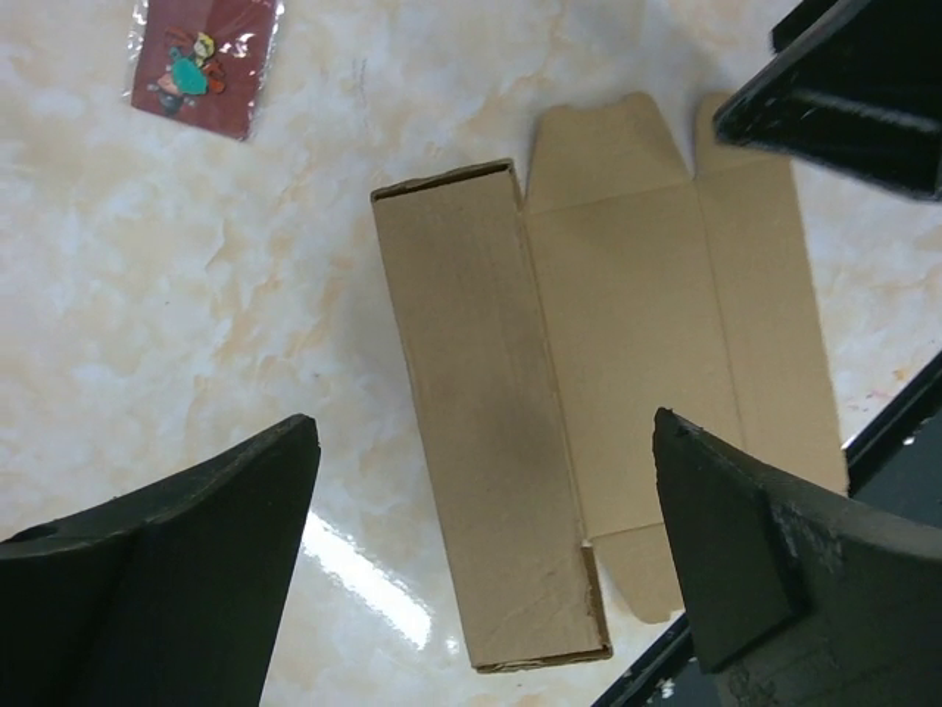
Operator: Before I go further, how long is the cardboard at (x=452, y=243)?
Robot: 179mm.
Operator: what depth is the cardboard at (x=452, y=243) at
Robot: 199mm.
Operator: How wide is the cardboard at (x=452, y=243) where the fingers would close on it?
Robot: 49mm.
